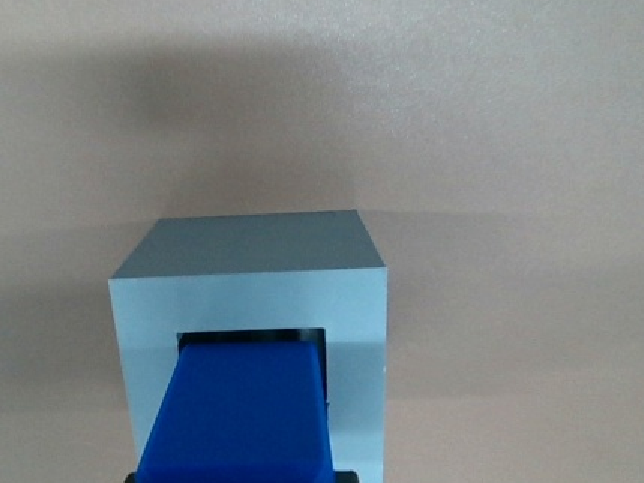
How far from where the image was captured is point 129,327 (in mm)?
191

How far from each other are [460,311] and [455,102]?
0.10 metres

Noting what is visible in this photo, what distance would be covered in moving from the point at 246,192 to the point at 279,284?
83mm

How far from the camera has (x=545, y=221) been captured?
0.896ft

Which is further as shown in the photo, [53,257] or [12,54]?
[53,257]

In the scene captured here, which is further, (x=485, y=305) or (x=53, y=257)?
(x=485, y=305)

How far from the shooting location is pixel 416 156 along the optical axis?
10.29 inches

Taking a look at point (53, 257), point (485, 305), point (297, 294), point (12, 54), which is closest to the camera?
point (297, 294)

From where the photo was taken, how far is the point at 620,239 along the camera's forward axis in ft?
0.91

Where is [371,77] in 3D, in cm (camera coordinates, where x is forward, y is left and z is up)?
(25.2, -2.0, 6.9)

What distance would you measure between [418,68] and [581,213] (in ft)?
0.33

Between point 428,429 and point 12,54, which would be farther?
point 428,429

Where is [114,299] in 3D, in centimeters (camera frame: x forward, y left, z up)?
(18.7, 6.9, -1.9)

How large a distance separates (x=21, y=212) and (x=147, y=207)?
0.189 feet

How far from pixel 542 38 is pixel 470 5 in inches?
1.33

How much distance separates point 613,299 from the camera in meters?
0.28

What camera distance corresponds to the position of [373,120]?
0.26 meters

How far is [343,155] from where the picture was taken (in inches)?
10.20

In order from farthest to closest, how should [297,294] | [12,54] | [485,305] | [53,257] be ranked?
1. [485,305]
2. [53,257]
3. [12,54]
4. [297,294]

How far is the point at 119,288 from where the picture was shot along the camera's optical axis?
0.19 meters

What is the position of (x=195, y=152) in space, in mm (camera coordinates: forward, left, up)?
(254, 55, 39)

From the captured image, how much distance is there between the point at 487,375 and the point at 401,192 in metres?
0.10

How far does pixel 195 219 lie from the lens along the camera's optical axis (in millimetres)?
258
